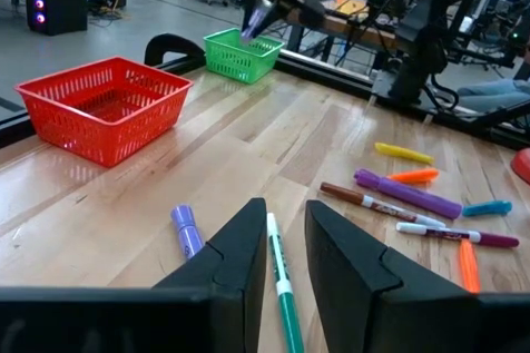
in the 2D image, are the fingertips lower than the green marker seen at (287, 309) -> No.
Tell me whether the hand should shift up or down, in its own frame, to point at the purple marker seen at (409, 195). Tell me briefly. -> Shift down.
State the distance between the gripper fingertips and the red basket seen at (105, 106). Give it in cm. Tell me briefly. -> The gap is 40.1 cm.
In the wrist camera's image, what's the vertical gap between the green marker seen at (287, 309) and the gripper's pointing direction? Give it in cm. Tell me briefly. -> Jog 12.6 cm down.
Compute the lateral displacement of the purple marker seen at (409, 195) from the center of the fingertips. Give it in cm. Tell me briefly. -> Approximately 16.1 cm to the right.
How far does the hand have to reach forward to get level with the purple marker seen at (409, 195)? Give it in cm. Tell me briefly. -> Roughly 27.9 cm.
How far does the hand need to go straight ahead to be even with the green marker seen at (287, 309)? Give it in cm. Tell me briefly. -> Approximately 9.8 cm.
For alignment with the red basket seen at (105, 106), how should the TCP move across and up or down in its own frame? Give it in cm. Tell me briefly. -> Shift 20.3 cm to the left and 3.9 cm down.
